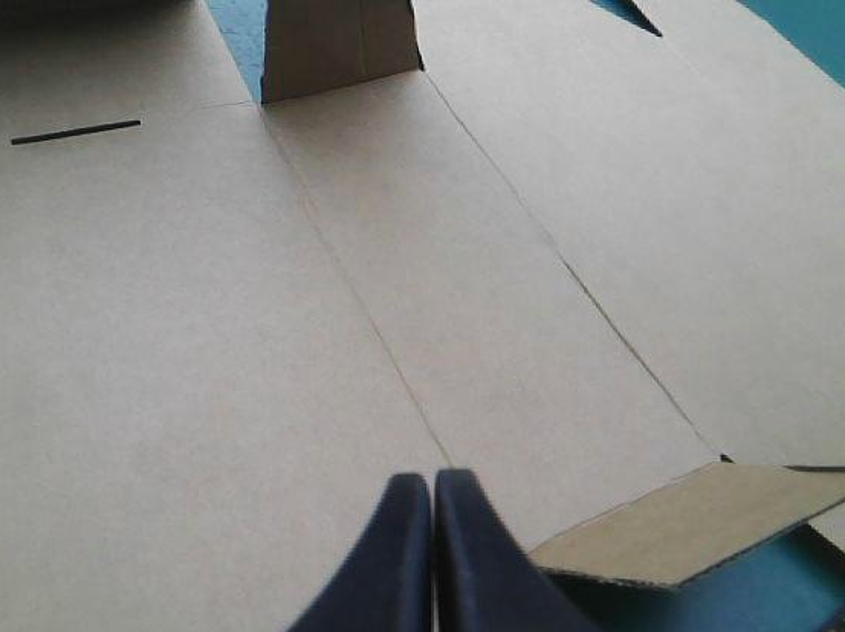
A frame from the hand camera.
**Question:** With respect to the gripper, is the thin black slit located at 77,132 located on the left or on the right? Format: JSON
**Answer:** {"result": "left"}

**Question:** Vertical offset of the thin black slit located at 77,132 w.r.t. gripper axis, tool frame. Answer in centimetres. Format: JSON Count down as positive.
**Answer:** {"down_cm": -3.0}

